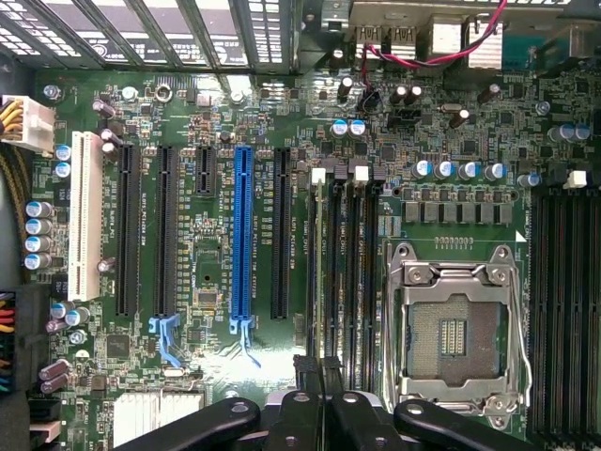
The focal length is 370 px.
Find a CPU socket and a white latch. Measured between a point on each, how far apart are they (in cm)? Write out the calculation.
CPU socket: pixel (455, 329), depth ≈ 20.3 cm
White latch: pixel (317, 175), depth ≈ 18.6 cm
Difference across the image ≈ 11.3 cm
Depth difference = 20.3 − 18.6 = 1.7 cm
Distance = √(difference across the image² + depth difference²) = √(11.3² + 1.7²) = 11.4 cm
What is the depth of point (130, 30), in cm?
16.4
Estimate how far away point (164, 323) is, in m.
0.189
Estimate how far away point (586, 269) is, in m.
0.207
